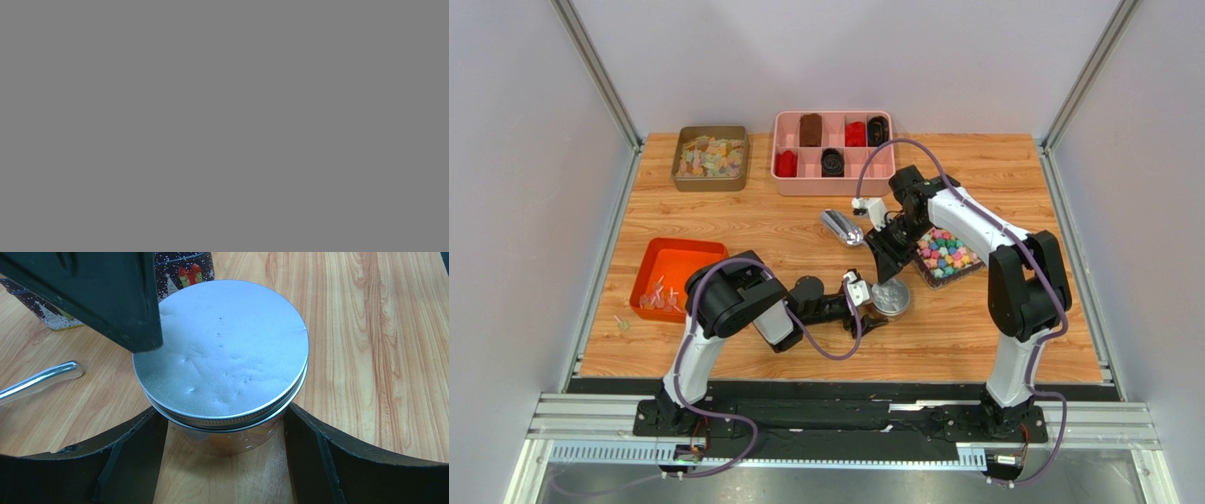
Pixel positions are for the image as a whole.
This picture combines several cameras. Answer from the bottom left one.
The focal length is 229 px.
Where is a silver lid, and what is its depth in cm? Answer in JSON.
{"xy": [222, 351], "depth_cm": 10.0}
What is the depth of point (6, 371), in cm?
19.5
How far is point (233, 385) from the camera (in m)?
0.092
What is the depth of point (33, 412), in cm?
17.1
